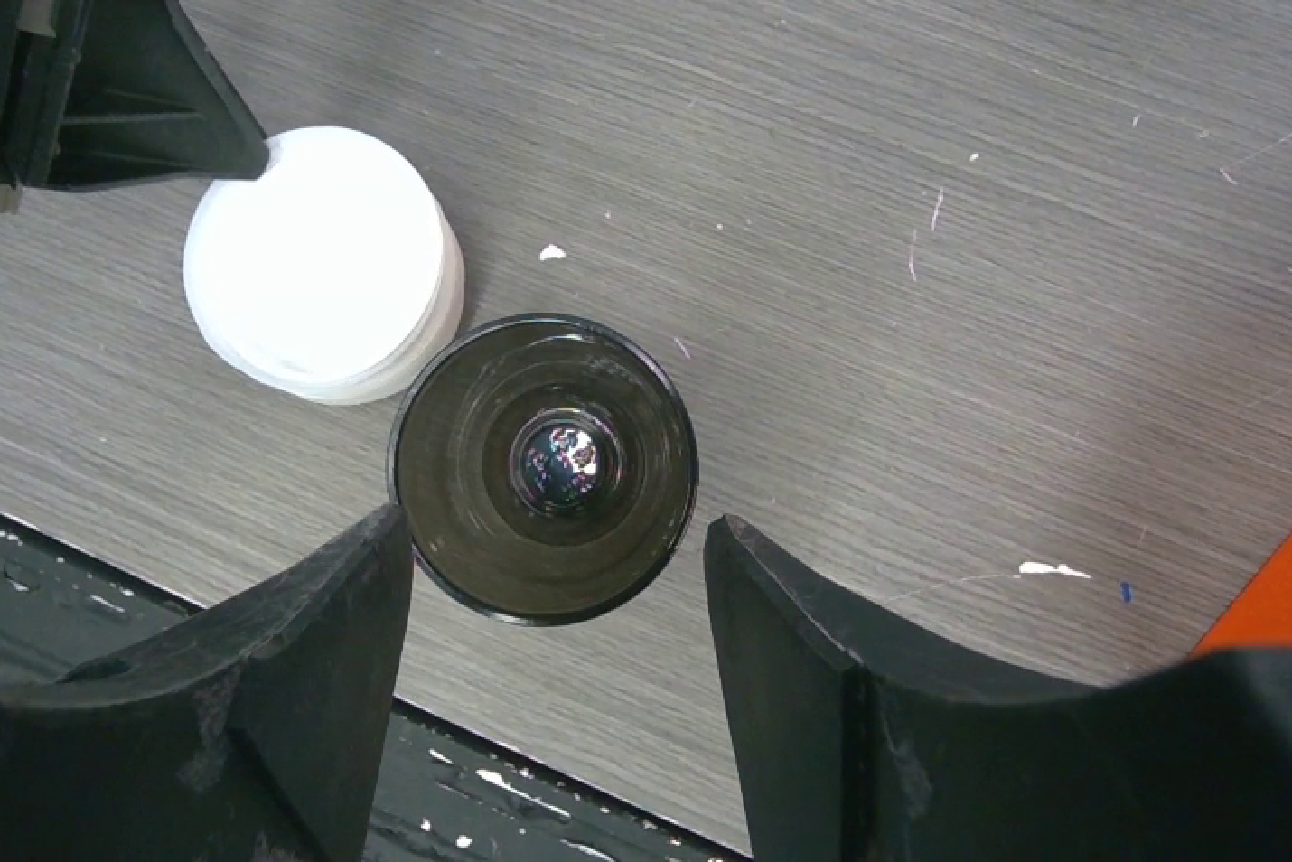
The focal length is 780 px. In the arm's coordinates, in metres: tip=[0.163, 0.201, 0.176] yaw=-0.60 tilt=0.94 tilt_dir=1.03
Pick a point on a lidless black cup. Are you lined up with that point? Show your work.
Lidless black cup: pixel (541, 438)
Spot straight below the gripper: (585, 516)
Offset right in the image: about -0.013 m
Offset up in the image: about 0.023 m
Image right, in the arm's axes = (cos(yaw), sin(yaw)) = (cos(-0.60), sin(-0.60)) = (0.825, -0.565)
Image up, in the arm's axes = (-sin(yaw), cos(yaw)) = (0.565, 0.825)
Move = offset right * image right + offset up * image up = -0.013 * (0.825, -0.565) + 0.023 * (0.565, 0.825) = (0.002, 0.026) m
Goal = tip + move = (0.163, 0.201) + (0.002, 0.026) = (0.165, 0.227) m
Length of the move = sqrt(0.002^2 + 0.026^2) = 0.026 m
Lined up (within 0.02 m)? 0.026 >= 0.02, so no
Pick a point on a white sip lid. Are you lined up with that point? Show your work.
White sip lid: pixel (324, 266)
Spot straight below the gripper: (585, 516)
Offset right in the image: about -0.089 m
Offset up in the image: about 0.082 m
Image right, in the arm's axes = (cos(yaw), sin(yaw)) = (cos(-0.60), sin(-0.60)) = (0.825, -0.565)
Image up, in the arm's axes = (-sin(yaw), cos(yaw)) = (0.565, 0.825)
Move = offset right * image right + offset up * image up = -0.089 * (0.825, -0.565) + 0.082 * (0.565, 0.825) = (-0.027, 0.118) m
Goal = tip + move = (0.163, 0.201) + (-0.027, 0.118) = (0.136, 0.319) m
Length of the move = sqrt((-0.027)^2 + 0.118^2) = 0.121 m
Lined up (within 0.02 m)? 0.121 >= 0.02, so no
